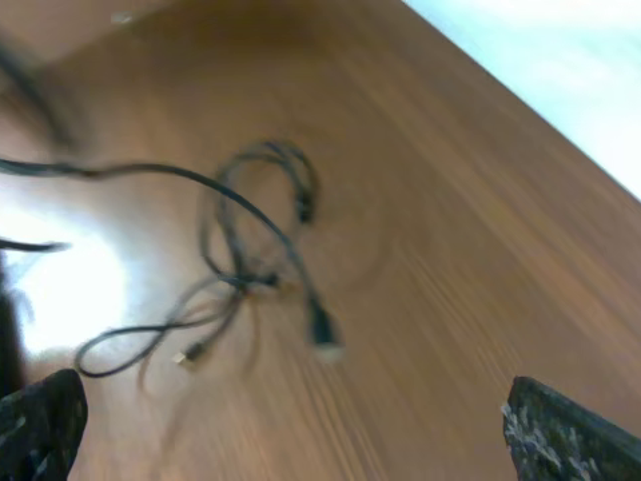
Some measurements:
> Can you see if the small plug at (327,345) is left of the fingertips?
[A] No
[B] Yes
A
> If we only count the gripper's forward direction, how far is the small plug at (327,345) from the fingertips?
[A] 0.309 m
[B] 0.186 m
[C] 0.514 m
A
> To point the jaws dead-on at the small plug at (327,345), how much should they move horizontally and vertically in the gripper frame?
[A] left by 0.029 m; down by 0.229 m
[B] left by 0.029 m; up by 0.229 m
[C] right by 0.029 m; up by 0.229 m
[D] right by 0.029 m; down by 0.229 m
D
